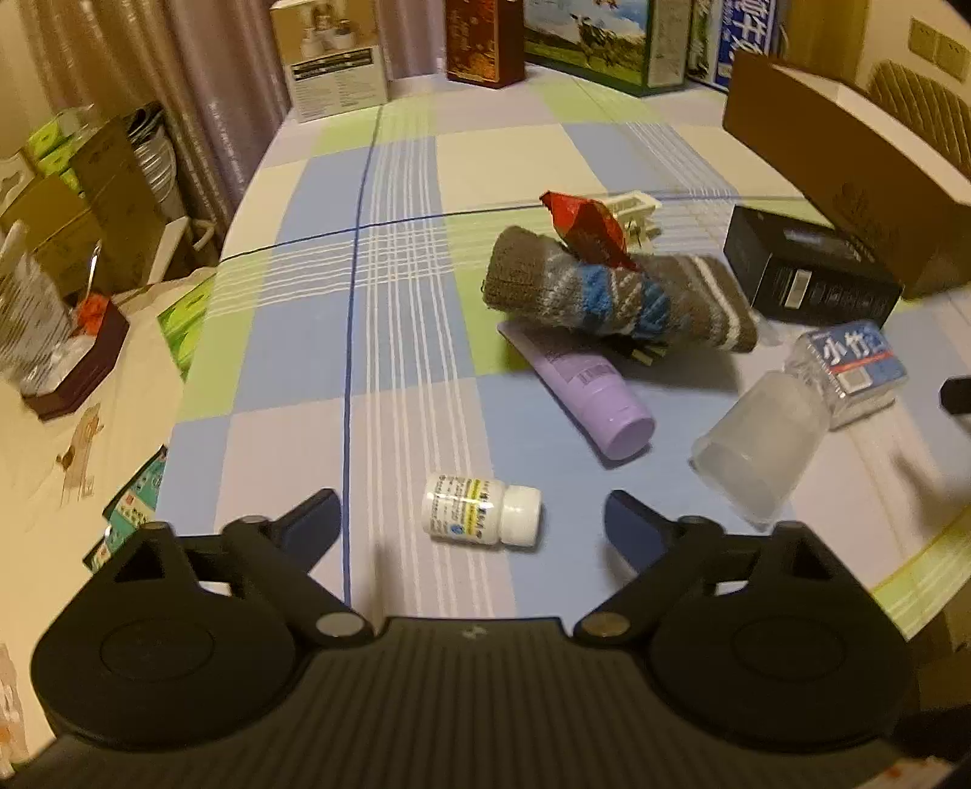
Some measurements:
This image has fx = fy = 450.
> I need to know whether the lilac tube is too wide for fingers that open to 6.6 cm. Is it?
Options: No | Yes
No
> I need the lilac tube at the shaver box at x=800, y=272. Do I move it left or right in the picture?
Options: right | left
right
